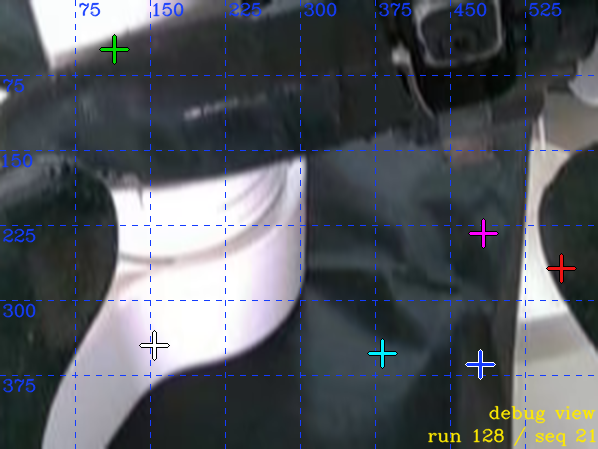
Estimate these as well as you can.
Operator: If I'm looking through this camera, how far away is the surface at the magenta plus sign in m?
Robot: It's 0.255 metres away.
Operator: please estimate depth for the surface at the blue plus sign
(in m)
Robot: Roughly 0.230 metres from the viewpoint.
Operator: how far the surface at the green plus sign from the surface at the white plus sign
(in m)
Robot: I get 0.089 metres.
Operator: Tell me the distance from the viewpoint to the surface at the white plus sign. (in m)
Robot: About 0.213 metres from the camera.
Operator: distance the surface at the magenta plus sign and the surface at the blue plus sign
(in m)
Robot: Estimated: 0.042 metres.
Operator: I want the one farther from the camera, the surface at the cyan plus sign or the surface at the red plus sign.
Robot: That's the surface at the cyan plus sign.
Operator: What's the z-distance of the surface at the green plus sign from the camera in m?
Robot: About 0.145 metres from the camera.
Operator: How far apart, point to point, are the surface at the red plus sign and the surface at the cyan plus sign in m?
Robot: Around 0.126 metres.
